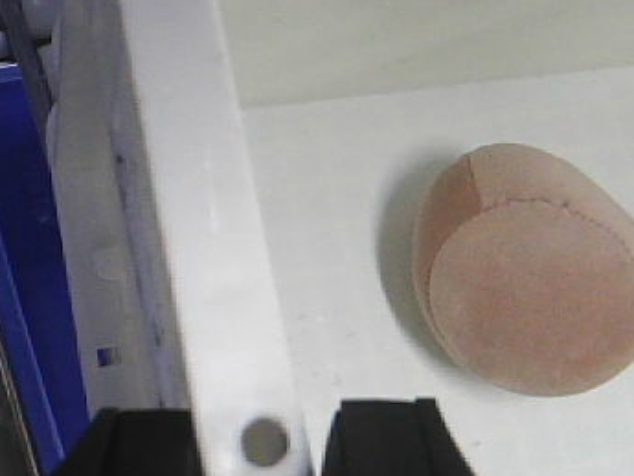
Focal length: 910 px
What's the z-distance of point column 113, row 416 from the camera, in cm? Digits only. 10.3
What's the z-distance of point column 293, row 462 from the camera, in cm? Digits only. 10.3
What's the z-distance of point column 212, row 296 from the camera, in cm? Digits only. 10.6
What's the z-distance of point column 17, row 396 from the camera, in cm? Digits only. 36.8
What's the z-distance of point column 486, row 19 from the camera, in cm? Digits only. 33.9
